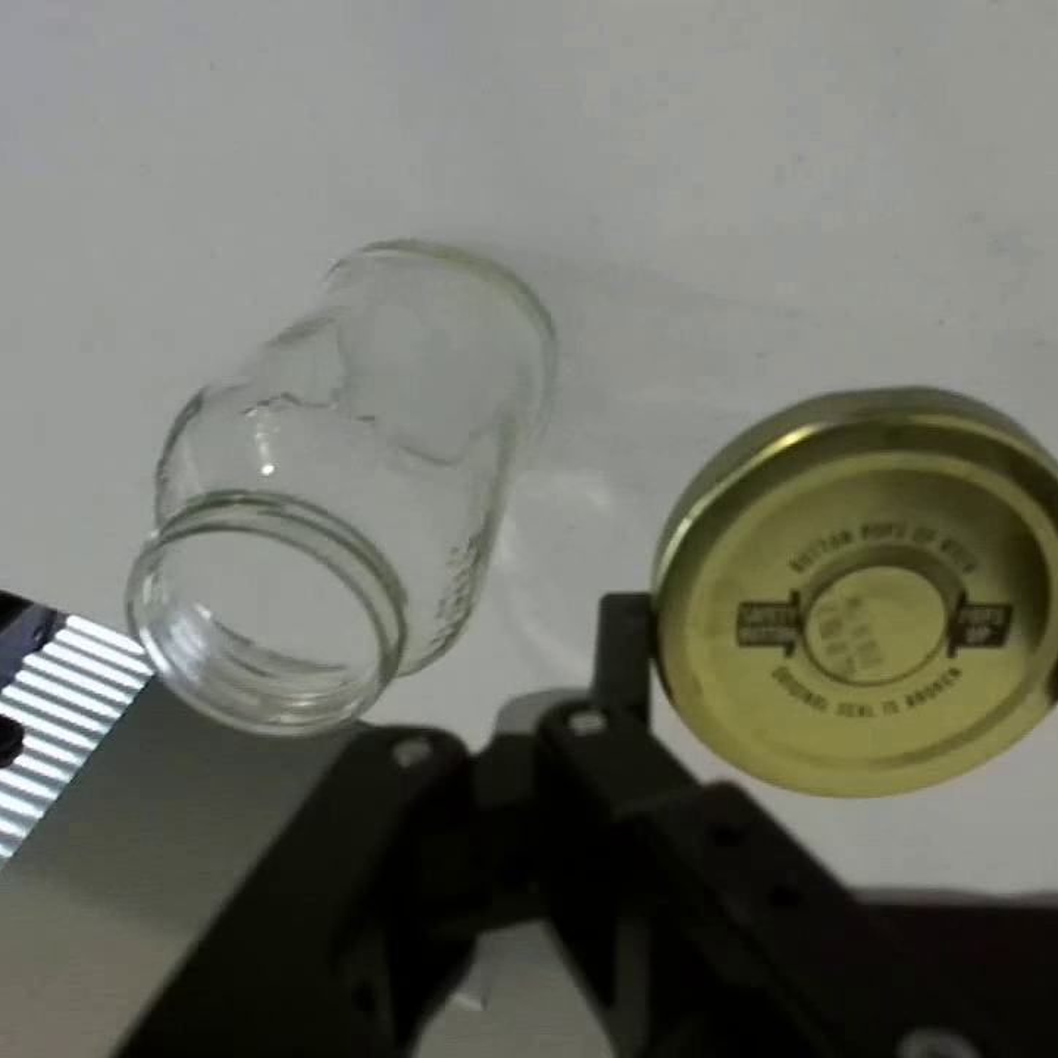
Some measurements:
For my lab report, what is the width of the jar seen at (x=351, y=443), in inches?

3.2 in

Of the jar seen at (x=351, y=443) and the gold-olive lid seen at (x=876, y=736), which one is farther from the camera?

The jar

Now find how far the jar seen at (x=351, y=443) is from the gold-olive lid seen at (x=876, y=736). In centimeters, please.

14.4 cm

